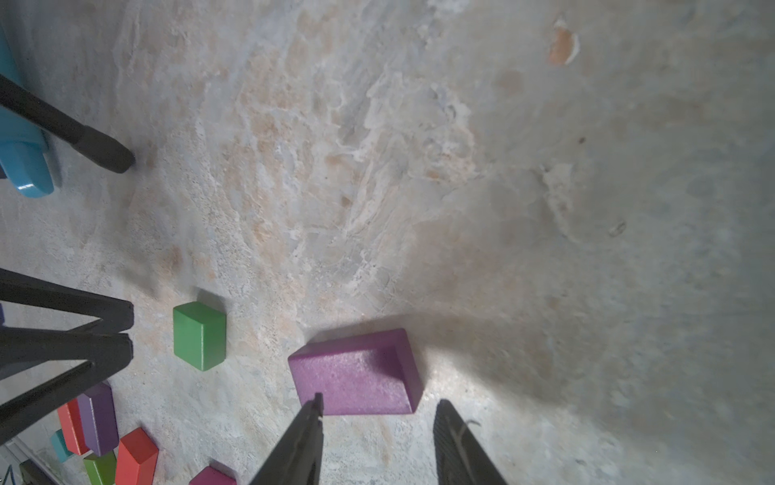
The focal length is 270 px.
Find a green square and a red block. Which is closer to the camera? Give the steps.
Green square: at (197, 322), depth ≈ 16.2 cm
Red block: at (138, 452), depth ≈ 23.3 cm
Depths: 16.2 < 23.3
Closer to the camera: green square
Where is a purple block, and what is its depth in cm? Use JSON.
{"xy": [361, 369], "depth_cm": 11.4}
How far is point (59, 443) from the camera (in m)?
0.303
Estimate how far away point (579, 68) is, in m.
0.085
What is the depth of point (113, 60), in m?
0.179
